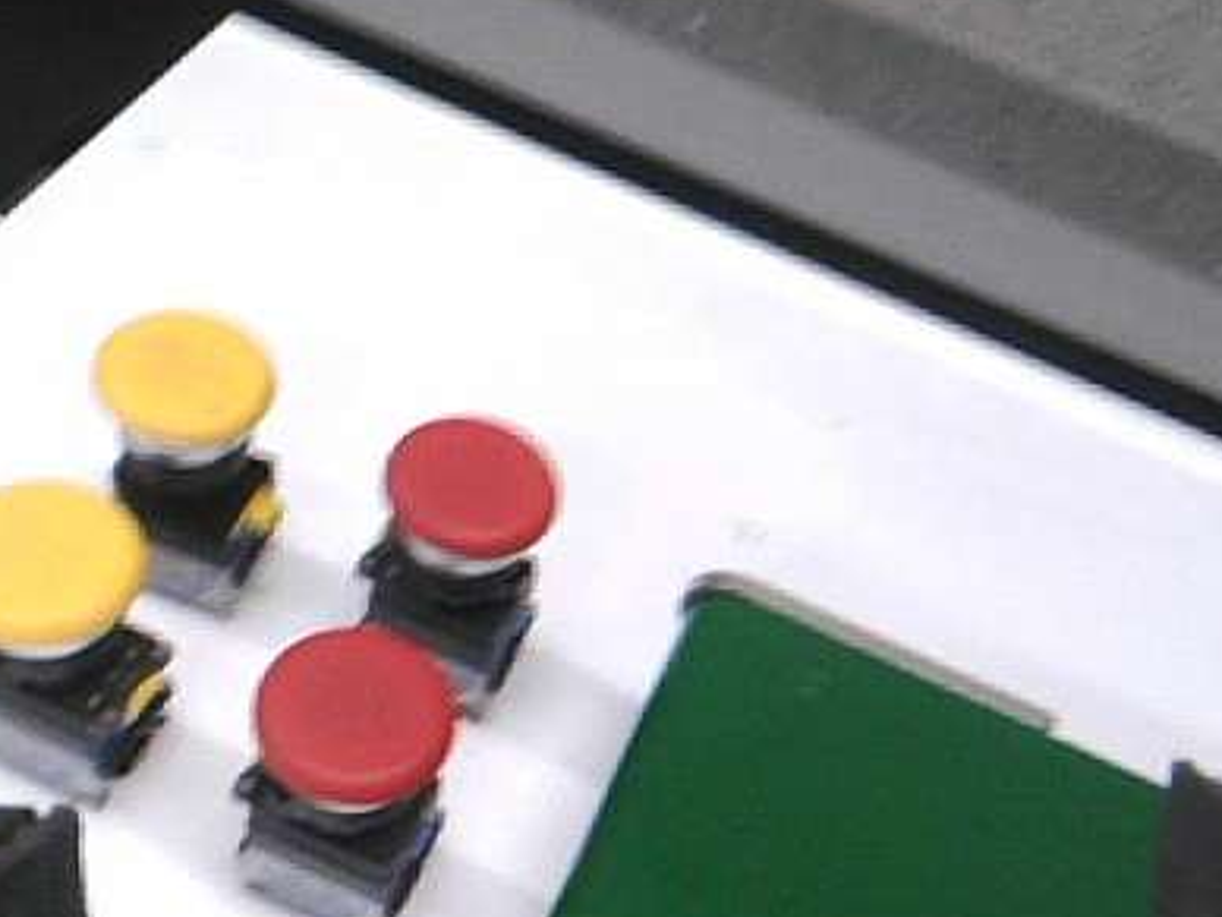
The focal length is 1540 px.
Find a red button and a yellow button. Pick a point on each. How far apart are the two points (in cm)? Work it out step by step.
Red button: pixel (354, 707), depth: about 28.7 cm
Yellow button: pixel (39, 562), depth: about 29.2 cm
Offset in the image plane: about 6.6 cm
Depth offset = 29.2 - 28.7 = 0.5 cm
Straight-line distance = sqrt(offset in the image plane^2 + depth offset^2) = sqrt(6.6^2 + 0.5^2) = 6.6 cm
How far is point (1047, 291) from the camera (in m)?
0.479
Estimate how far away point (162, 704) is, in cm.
34.1
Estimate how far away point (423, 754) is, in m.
0.285
